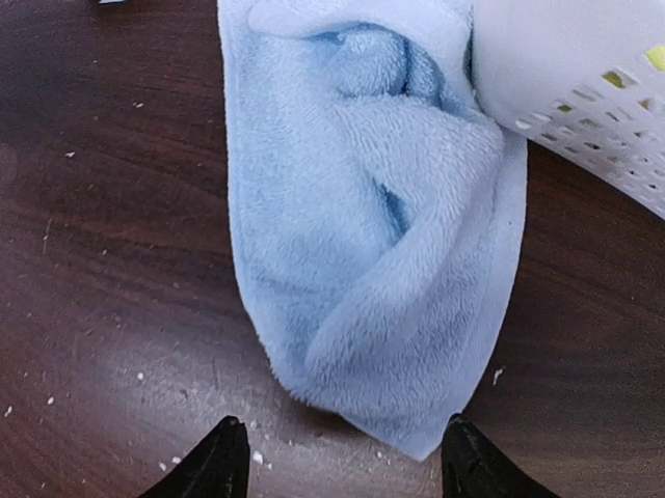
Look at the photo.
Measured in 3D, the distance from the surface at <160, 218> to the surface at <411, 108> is 10.7 cm.
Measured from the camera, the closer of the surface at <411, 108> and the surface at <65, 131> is the surface at <411, 108>.
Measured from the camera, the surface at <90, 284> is 13.5 cm away.
